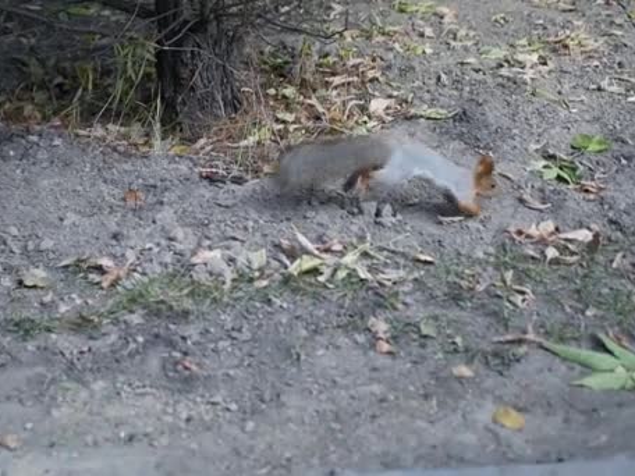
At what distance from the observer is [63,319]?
393 centimetres

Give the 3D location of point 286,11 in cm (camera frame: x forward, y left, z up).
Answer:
(539, 13, 96)

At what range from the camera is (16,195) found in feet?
15.2

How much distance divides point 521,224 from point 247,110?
54.2 inches

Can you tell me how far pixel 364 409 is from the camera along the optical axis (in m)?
3.52

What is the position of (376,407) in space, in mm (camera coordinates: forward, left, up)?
(3528, -163, -466)

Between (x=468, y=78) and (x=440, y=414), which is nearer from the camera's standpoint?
(x=440, y=414)

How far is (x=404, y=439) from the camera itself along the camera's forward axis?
3.40m

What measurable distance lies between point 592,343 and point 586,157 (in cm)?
125

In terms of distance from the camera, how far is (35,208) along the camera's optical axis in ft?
15.0

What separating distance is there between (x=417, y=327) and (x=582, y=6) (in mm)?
3150

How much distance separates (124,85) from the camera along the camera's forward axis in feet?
17.2

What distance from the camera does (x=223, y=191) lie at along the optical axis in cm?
463

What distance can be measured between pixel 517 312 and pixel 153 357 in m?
1.10

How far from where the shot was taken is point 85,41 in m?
5.72

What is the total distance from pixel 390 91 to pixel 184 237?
4.88ft

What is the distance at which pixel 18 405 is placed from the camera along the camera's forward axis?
3549mm

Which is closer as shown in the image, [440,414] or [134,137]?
[440,414]

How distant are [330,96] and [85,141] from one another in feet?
3.45

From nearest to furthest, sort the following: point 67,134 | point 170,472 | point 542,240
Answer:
point 170,472 → point 542,240 → point 67,134

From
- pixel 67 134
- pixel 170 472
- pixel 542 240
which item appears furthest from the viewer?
pixel 67 134

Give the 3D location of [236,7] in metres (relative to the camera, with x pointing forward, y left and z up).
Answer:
(5.12, 0.33, 0.92)

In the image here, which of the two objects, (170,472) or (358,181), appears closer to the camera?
(170,472)
